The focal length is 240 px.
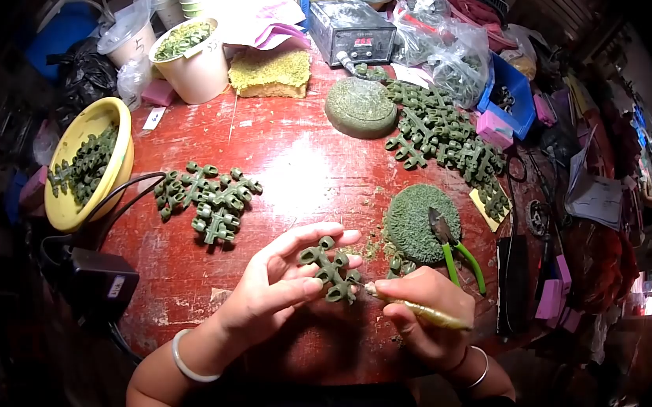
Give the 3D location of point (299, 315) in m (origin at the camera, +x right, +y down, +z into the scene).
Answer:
(-0.032, 0.137, 0.273)

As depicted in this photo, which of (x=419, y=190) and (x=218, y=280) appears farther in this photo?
(x=419, y=190)

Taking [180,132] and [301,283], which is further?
[180,132]

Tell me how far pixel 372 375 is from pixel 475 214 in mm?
282

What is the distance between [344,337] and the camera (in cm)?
26.7

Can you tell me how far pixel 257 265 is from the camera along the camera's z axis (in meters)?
0.209

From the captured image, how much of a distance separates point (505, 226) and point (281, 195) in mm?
367

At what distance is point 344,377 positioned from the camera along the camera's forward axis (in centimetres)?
24.9

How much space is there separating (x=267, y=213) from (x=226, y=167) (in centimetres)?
9.3

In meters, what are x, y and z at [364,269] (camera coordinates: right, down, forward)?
(0.048, 0.082, 0.293)

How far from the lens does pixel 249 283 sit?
0.645 ft

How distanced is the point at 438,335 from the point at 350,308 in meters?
0.132

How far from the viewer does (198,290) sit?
269mm

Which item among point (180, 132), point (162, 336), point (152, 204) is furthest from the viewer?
point (180, 132)

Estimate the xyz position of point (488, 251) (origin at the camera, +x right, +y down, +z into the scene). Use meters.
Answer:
(0.256, 0.070, 0.312)

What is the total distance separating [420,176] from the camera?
0.338 meters

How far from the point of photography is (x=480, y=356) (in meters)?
0.220

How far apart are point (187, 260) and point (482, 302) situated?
0.432 meters

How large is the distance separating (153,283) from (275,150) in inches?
10.29

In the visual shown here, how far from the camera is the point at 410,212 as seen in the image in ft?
0.965

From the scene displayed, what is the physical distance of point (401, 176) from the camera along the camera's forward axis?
0.334m

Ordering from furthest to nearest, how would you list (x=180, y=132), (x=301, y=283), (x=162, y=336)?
(x=180, y=132) > (x=162, y=336) > (x=301, y=283)
